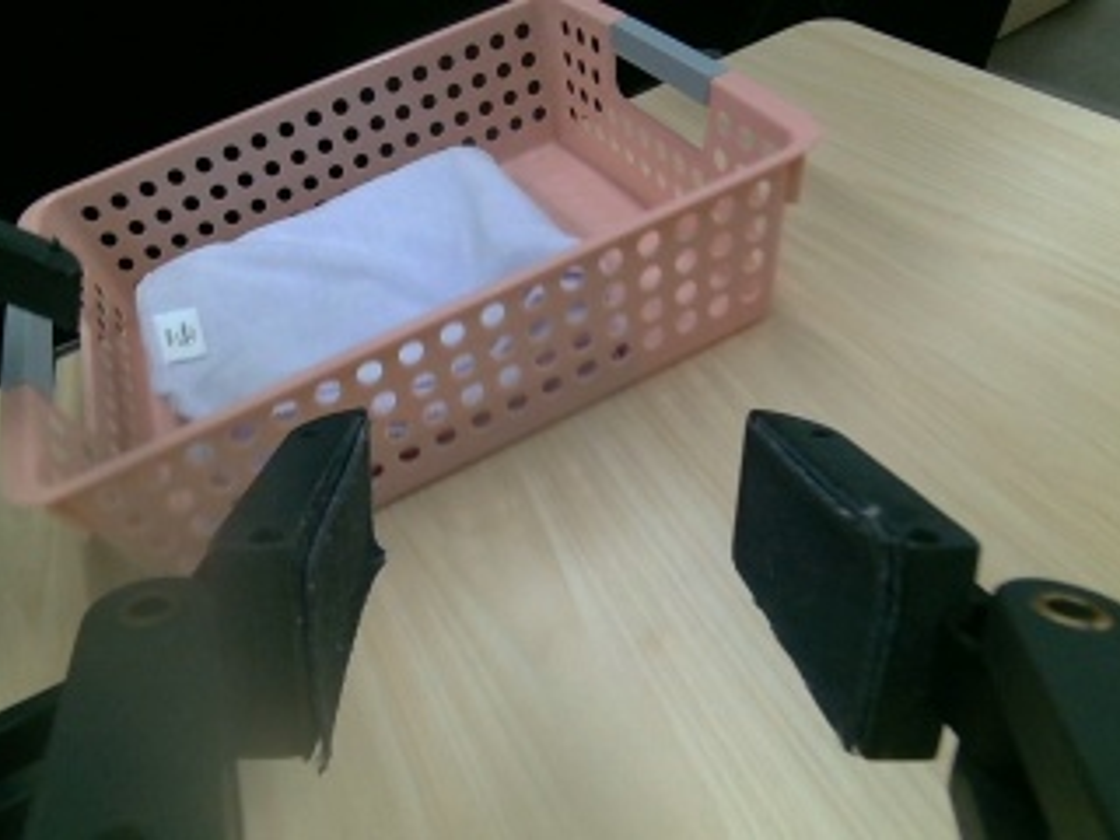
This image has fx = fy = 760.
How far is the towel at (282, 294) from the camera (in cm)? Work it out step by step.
Real size ≈ 18.9 cm
Edge pixels: (151, 356), (516, 186)
Apparent size = √((516 - 151)² + (356 - 186)²) = 403 px
Depth = focal length · real size / apparent size = 760 · 18.9 / 403 = 35.6 cm
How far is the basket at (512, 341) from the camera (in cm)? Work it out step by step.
Real size ≈ 29.7 cm
Edge pixels: (1, 437), (793, 109)
Apparent size = √((793 - 1)² + (437 - 109)²) = 857 px
Depth = focal length · real size / apparent size = 760 · 29.7 / 857 = 26.3 cm
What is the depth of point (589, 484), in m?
0.29
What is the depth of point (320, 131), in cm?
39.4
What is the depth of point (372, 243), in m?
0.36
